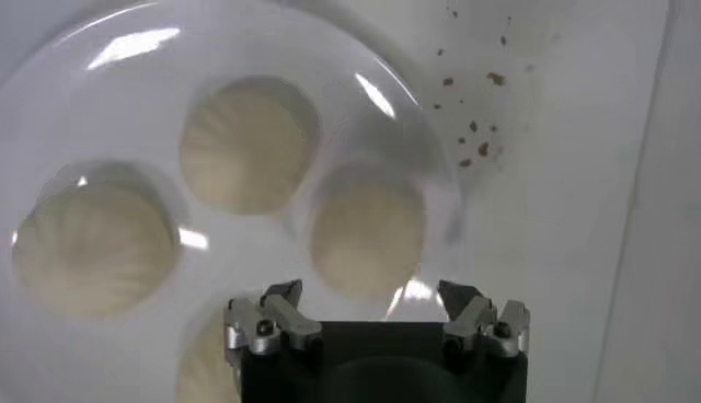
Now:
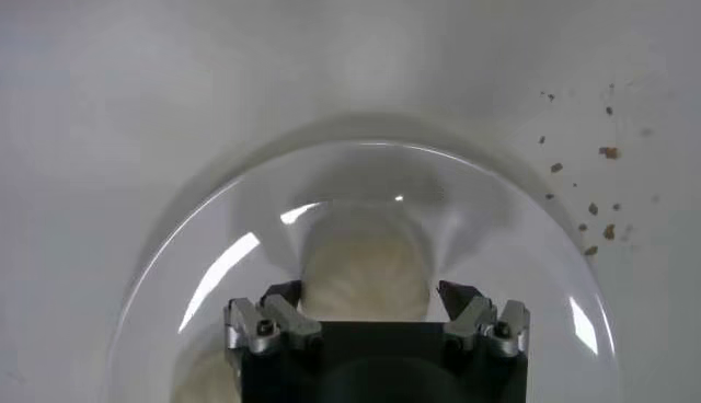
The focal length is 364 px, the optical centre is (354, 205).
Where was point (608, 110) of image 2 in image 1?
[502, 39]
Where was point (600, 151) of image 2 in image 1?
[489, 76]
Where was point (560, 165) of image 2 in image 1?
[451, 80]
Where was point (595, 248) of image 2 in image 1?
[469, 160]
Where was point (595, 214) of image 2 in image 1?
[474, 130]
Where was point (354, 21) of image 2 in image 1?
out of view
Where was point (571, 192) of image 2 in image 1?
[457, 107]
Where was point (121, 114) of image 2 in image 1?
out of view
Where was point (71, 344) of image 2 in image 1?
out of view
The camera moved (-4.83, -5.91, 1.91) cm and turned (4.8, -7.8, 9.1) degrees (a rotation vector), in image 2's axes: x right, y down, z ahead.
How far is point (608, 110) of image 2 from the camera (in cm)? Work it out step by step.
Same point in image 1: (502, 39)
Lens distortion: small
Without the rotation = (502, 39) rotated by (-4.8, 7.8, -9.1) degrees = (529, 40)
Shift in x = 529 - 608 = -79 px
Pixels from centre = 529 - 354 = 175 px
Depth = (focal length * move right - pixels from centre * move ahead) / shift = (364 * (-4.83) - 175 * 1.91) / (-79) = (-1758.12 - 334.25) / (-79) = -2092.37 / (-79) = 26.5 cm
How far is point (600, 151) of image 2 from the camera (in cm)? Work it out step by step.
Same point in image 1: (489, 76)
Lens distortion: small
Without the rotation = (489, 76) rotated by (-4.8, 7.8, -9.1) degrees = (523, 79)
Shift in x = 523 - 600 = -77 px
Pixels from centre = 523 - 354 = 169 px
Depth = (focal length * move right - pixels from centre * move ahead) / shift = (364 * (-4.83) - 169 * 1.91) / (-77) = (-1758.12 - 322.79) / (-77) = -2080.91 / (-77) = 27.0 cm
